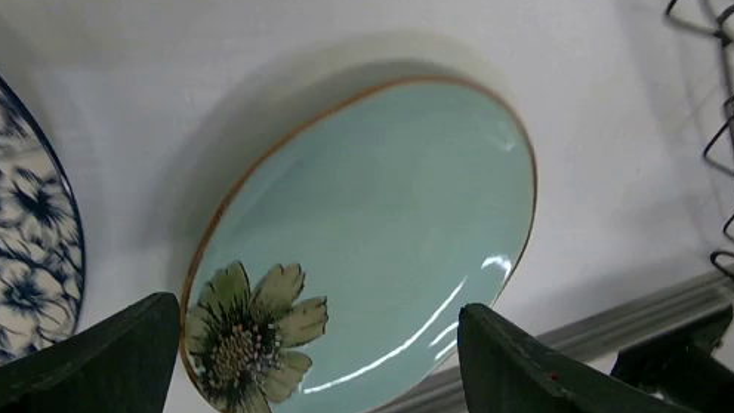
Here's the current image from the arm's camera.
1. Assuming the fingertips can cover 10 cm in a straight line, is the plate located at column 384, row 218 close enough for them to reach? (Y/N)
N.
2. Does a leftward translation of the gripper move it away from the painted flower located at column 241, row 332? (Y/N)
N.
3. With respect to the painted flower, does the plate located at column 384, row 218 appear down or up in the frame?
Up.
